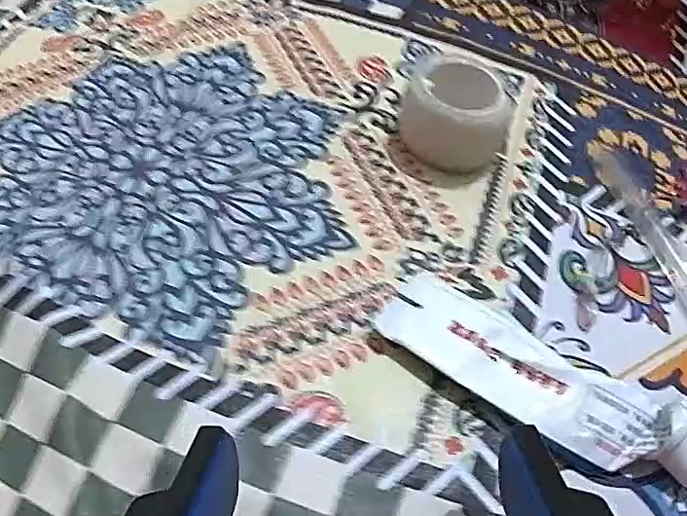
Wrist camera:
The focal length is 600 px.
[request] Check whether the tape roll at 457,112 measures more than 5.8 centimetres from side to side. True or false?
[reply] false
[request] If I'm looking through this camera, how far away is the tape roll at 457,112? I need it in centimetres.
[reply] It's about 18.0 centimetres away.
